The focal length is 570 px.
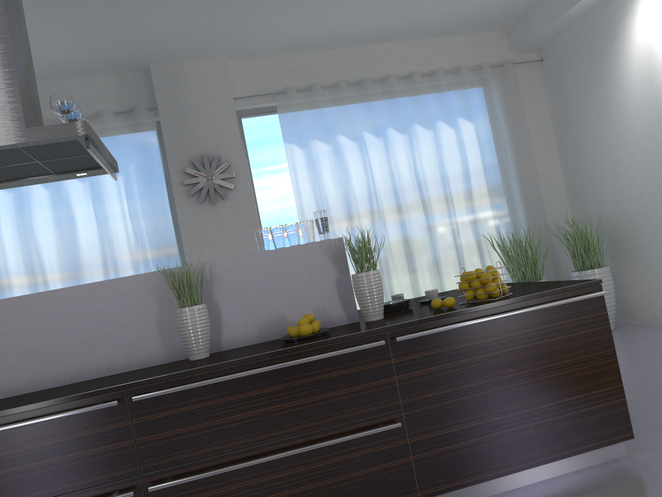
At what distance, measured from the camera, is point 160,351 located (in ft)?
9.05

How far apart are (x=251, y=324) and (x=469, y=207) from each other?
4.02m

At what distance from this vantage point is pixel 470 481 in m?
2.52

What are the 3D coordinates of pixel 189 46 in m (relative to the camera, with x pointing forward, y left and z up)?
(5.47, 1.35, 1.93)

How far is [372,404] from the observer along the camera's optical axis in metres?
2.47

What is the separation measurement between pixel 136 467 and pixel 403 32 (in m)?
5.24

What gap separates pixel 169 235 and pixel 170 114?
3.96 ft

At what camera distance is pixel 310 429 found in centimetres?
240

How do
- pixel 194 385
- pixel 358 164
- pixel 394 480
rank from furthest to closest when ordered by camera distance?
pixel 358 164 → pixel 394 480 → pixel 194 385

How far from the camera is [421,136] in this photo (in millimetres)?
6296

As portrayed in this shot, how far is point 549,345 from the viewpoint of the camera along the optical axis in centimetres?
265

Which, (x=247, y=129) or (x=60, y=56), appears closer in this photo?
(x=60, y=56)

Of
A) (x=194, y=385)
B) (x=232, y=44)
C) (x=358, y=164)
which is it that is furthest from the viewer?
(x=358, y=164)

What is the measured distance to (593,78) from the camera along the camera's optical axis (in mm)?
5884

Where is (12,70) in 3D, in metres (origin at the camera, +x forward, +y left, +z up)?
(2.79, 1.55, 0.87)

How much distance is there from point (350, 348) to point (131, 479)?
1.01 metres

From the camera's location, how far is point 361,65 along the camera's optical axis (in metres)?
6.29

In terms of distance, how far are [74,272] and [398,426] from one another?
4.12m

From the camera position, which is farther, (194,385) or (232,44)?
(232,44)

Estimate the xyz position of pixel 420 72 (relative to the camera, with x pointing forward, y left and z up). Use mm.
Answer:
(6321, -987, 1935)

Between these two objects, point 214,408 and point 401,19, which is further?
point 401,19

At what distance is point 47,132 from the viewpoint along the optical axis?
2.80m

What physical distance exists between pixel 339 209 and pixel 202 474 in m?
4.01
